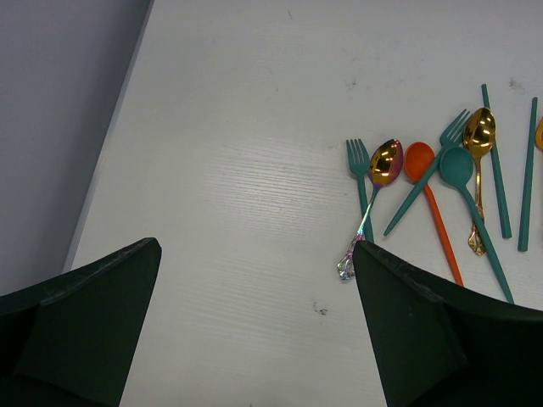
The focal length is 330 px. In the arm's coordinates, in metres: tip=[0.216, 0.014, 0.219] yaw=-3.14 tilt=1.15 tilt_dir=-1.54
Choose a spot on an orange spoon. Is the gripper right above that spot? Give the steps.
Orange spoon: pixel (419, 157)
Going straight down, the gripper lands at: (274, 277)
Error right in the image ≈ 0.159 m
Error up in the image ≈ 0.129 m
Image right, in the arm's axes = (cos(yaw), sin(yaw)) = (cos(-3.14), sin(-3.14)) = (-1.000, -0.002)
Image up, in the arm's axes = (-sin(yaw), cos(yaw)) = (0.002, -1.000)
Move = error right · image right + error up · image up = 0.159 · (-1.000, -0.002) + 0.129 · (0.002, -1.000) = (-0.159, -0.129) m
Goal = tip + move = (0.216, 0.014) + (-0.159, -0.129) = (0.057, -0.115) m
Length of the move = √((-0.159)² + (-0.129)²) = 0.205 m
Lined up (within 0.02 m)? 0.205 ≥ 0.02, so no
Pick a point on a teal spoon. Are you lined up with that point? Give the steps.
Teal spoon: pixel (456, 161)
Going straight down, the gripper lands at: (274, 277)
Error right in the image ≈ 0.201 m
Error up in the image ≈ 0.125 m
Image right, in the arm's axes = (cos(yaw), sin(yaw)) = (cos(-3.14), sin(-3.14)) = (-1.000, -0.002)
Image up, in the arm's axes = (-sin(yaw), cos(yaw)) = (0.002, -1.000)
Move = error right · image right + error up · image up = 0.201 · (-1.000, -0.002) + 0.125 · (0.002, -1.000) = (-0.201, -0.125) m
Goal = tip + move = (0.216, 0.014) + (-0.201, -0.125) = (0.015, -0.111) m
Length of the move = √((-0.201)² + (-0.125)²) = 0.237 m
Lined up (within 0.02 m)? 0.237 ≥ 0.02, so no
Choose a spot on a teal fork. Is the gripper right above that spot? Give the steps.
Teal fork: pixel (357, 154)
Going straight down, the gripper lands at: (274, 277)
Error right in the image ≈ 0.094 m
Error up in the image ≈ 0.136 m
Image right, in the arm's axes = (cos(yaw), sin(yaw)) = (cos(-3.14), sin(-3.14)) = (-1.000, -0.002)
Image up, in the arm's axes = (-sin(yaw), cos(yaw)) = (0.002, -1.000)
Move = error right · image right + error up · image up = 0.094 · (-1.000, -0.002) + 0.136 · (0.002, -1.000) = (-0.094, -0.136) m
Goal = tip + move = (0.216, 0.014) + (-0.094, -0.136) = (0.122, -0.122) m
Length of the move = √((-0.094)² + (-0.136)²) = 0.165 m
Lined up (within 0.02 m)? 0.165 ≥ 0.02, so no
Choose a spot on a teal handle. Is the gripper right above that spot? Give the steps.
Teal handle: pixel (529, 171)
Going straight down, the gripper lands at: (274, 277)
Error right in the image ≈ 0.282 m
Error up in the image ≈ 0.115 m
Image right, in the arm's axes = (cos(yaw), sin(yaw)) = (cos(-3.14), sin(-3.14)) = (-1.000, -0.002)
Image up, in the arm's axes = (-sin(yaw), cos(yaw)) = (0.002, -1.000)
Move = error right · image right + error up · image up = 0.282 · (-1.000, -0.002) + 0.115 · (0.002, -1.000) = (-0.282, -0.116) m
Goal = tip + move = (0.216, 0.014) + (-0.282, -0.116) = (-0.066, -0.102) m
Length of the move = √((-0.282)² + (-0.116)²) = 0.305 m
Lined up (within 0.02 m)? 0.305 ≥ 0.02, so no
